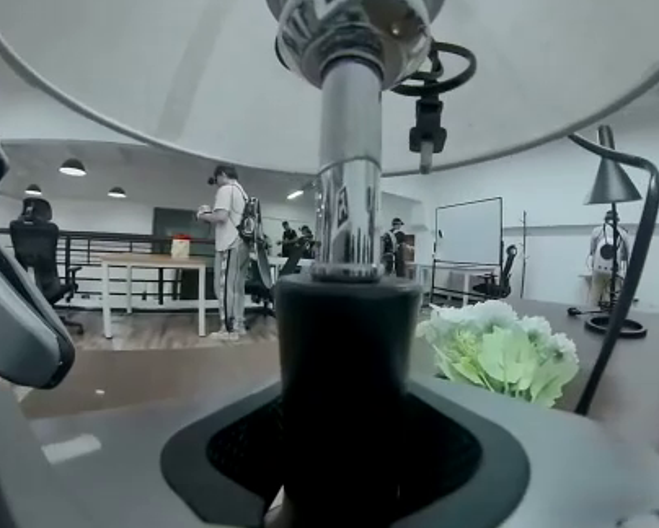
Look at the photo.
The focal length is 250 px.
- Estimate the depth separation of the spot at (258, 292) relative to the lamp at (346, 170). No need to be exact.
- Just about 2.5 m.
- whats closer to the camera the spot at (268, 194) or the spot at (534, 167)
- The spot at (534, 167) sits closer.
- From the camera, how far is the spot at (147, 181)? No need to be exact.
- Depth: 3.5 m.
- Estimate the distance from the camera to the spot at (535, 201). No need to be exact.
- Maybe 2.8 m.
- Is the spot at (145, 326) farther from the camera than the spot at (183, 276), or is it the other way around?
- That's the spot at (183, 276).
